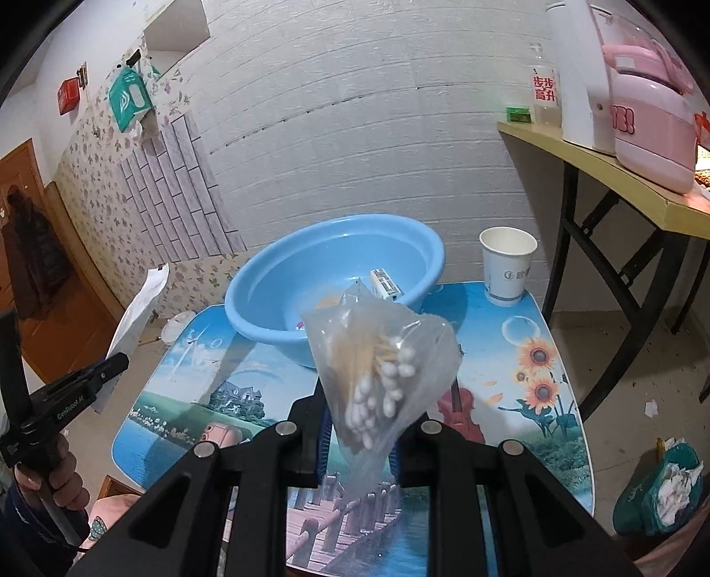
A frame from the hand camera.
I'm trying to figure out how much farther back pixel (447, 167) is than the swab bag at pixel (382, 368). Any idea? 55.9 cm
How far is pixel (447, 167) to the swab bag at pixel (382, 368)? 72.0 cm
I'm trying to tell which is farther from the camera, pixel (388, 392) or pixel (232, 354). Pixel (232, 354)
Find the depth of pixel (346, 366). 8.2 cm
Tell me if pixel (556, 353) is nearer to the camera than 10 cm. No
distance from camera to pixel (353, 207)? 77.9 cm
Less than 50 cm from the camera: is that where pixel (262, 222) is? No
